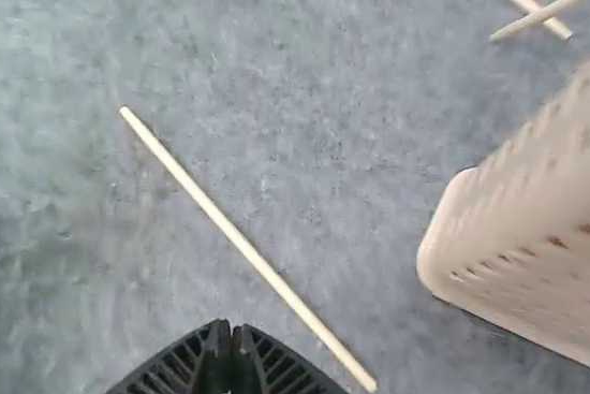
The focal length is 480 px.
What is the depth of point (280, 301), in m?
0.245
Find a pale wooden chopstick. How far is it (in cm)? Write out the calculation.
Position in the image: (245, 247)
Opposite edges: (120, 108), (375, 390)
Span in the image = sqrt((375 - 120)^2 + (390 - 108)^2) = 380 px
Actual span: about 19.8 cm
Distance = focal length * actual span / span in the image = 480 * 19.8 / 380 = 25.0 cm
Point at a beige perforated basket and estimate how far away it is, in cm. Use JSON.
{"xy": [529, 247], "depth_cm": 14.9}
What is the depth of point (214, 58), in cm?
26.8
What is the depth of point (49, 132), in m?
0.260
